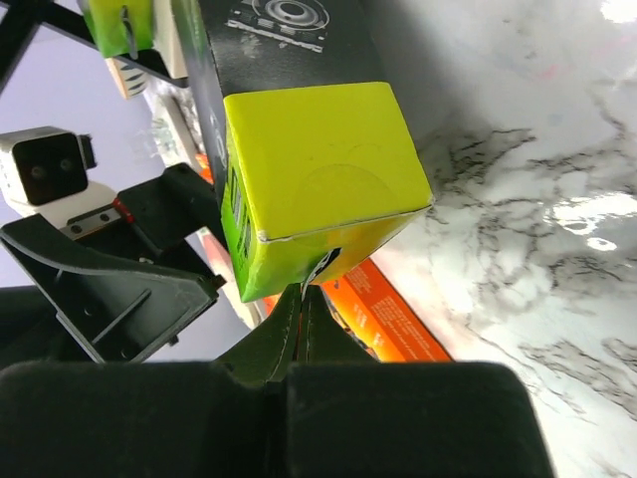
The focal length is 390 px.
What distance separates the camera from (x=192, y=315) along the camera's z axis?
0.181 metres

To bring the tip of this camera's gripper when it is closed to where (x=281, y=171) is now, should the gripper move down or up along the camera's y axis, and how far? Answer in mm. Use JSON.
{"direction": "up", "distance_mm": 39}

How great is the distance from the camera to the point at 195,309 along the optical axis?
180 mm

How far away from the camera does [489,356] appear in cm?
20.0

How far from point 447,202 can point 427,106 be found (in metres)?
0.044

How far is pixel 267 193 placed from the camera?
0.355 feet

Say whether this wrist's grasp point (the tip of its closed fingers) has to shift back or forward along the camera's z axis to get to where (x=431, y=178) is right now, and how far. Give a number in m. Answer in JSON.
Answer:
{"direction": "forward", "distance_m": 0.031}

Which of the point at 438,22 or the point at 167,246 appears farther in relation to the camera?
the point at 167,246

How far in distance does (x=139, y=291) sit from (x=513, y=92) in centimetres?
18.2

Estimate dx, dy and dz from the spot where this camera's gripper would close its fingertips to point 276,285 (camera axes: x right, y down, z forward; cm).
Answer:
(-1.1, -0.3, 0.2)

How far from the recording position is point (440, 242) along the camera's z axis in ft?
0.640

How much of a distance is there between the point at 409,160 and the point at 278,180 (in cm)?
4.1

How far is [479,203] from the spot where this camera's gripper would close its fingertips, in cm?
8.1

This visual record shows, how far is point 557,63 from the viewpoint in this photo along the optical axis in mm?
113

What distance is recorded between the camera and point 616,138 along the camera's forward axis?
109mm

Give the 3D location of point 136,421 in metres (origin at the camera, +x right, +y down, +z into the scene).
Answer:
(-0.015, 0.014, 0.031)

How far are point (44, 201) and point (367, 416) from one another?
0.283 meters

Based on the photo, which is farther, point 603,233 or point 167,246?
point 167,246

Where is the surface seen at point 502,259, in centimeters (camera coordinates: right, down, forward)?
(7.6, 0.8, 16.4)

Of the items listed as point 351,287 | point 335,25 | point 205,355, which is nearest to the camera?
point 335,25

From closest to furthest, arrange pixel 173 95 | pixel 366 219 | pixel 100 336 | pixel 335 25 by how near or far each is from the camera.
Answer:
pixel 366 219, pixel 335 25, pixel 100 336, pixel 173 95

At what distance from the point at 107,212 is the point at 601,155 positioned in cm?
26.8

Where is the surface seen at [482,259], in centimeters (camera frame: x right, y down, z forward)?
(7.2, 0.8, 17.4)

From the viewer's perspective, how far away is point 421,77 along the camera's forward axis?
16.0cm

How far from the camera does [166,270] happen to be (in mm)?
185

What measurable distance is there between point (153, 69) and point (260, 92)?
0.371 m

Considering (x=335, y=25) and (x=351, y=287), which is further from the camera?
(x=351, y=287)
